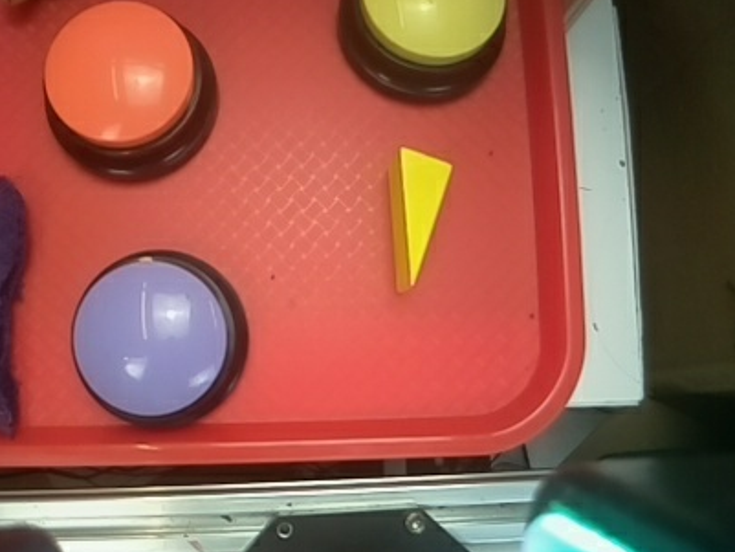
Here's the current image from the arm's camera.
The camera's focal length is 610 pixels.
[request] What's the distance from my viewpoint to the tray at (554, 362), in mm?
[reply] 302
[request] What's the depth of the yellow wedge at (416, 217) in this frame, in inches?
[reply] 11.0
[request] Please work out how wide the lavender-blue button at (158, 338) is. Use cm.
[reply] 8.1
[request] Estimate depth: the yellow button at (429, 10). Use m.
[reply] 0.286
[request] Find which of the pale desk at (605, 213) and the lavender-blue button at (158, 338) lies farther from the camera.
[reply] pale desk
